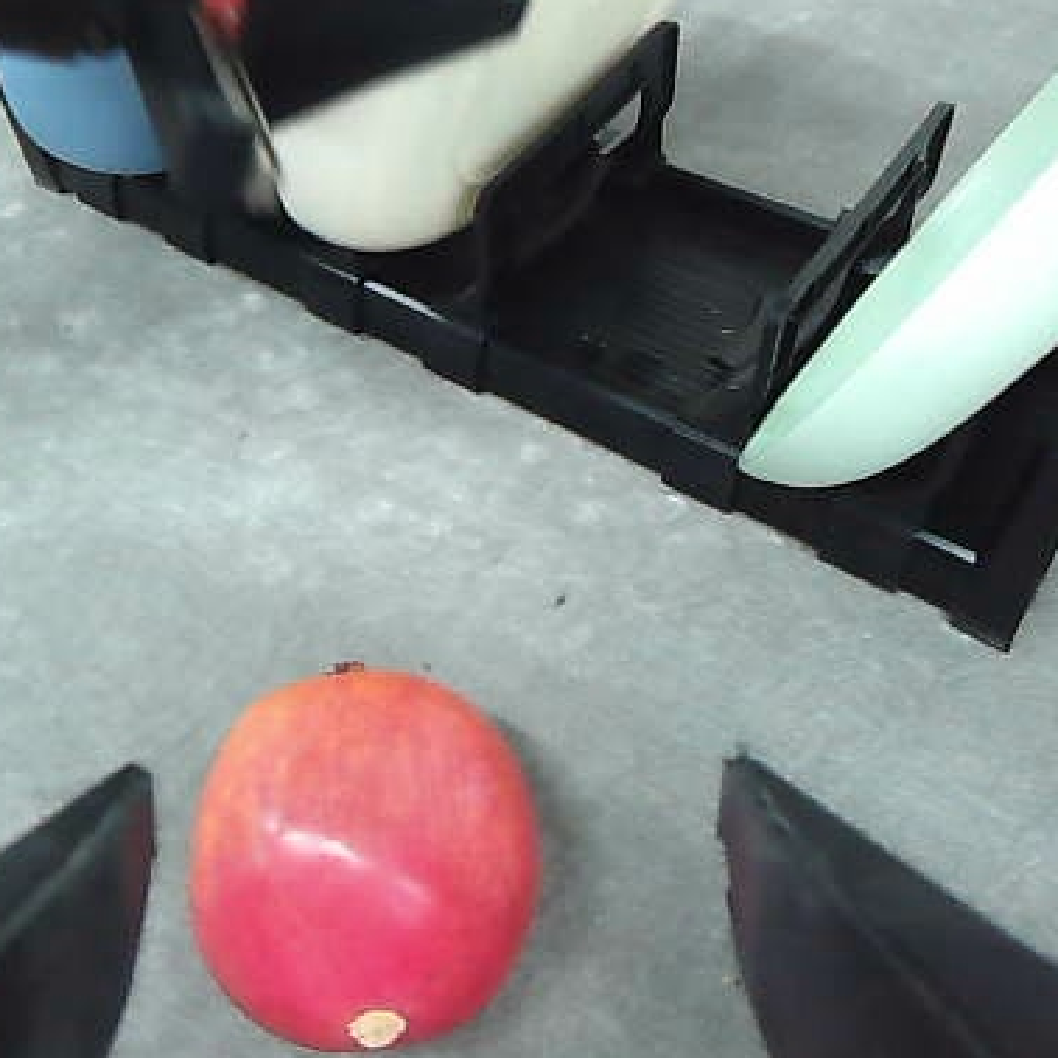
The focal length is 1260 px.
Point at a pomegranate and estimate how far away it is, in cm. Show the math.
Position in the image: (368, 827)
Edges: (365, 670), (365, 1048)
Span in pixels = 1048 - 670 = 378 px
True span ~ 7.6 cm
Depth = focal length * true span / span in pixels = 1260 * 7.6 / 378 = 25.3 cm
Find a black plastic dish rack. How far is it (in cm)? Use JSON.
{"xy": [642, 300], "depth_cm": 42.6}
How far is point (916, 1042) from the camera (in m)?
0.083
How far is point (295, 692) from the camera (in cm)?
28.1
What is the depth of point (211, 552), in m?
0.384
